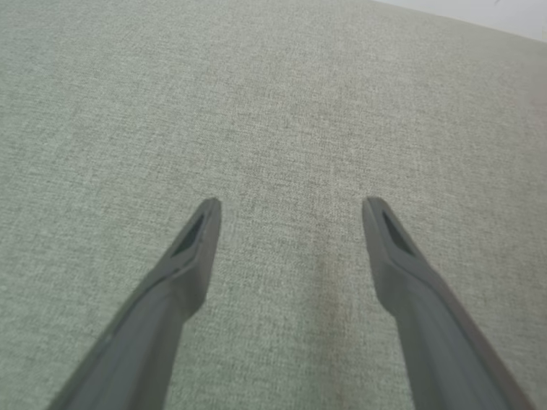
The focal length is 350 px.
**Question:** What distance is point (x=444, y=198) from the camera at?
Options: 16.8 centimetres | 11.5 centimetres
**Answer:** 16.8 centimetres

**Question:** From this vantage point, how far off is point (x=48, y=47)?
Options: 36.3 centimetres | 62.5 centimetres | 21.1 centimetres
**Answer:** 21.1 centimetres

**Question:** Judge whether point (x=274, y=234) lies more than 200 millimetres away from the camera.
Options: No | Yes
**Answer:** No

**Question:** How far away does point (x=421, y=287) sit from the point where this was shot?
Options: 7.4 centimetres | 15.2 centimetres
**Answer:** 7.4 centimetres

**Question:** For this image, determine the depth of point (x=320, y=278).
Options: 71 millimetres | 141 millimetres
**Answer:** 141 millimetres

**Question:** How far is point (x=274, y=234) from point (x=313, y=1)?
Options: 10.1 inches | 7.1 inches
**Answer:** 10.1 inches

